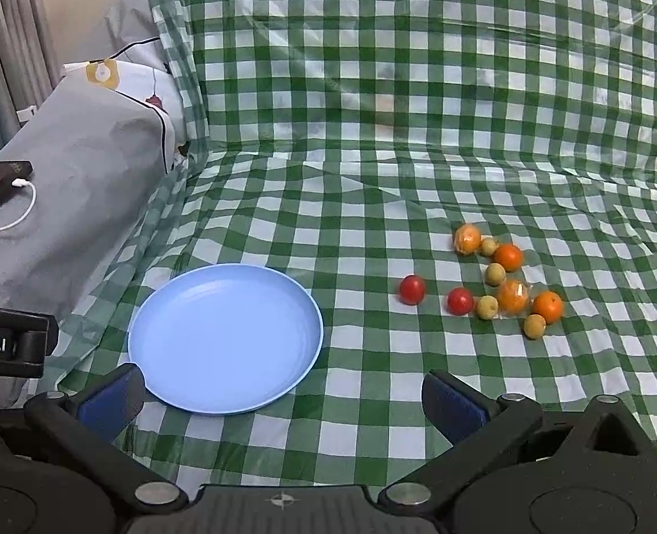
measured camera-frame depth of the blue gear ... can't see any blue gear
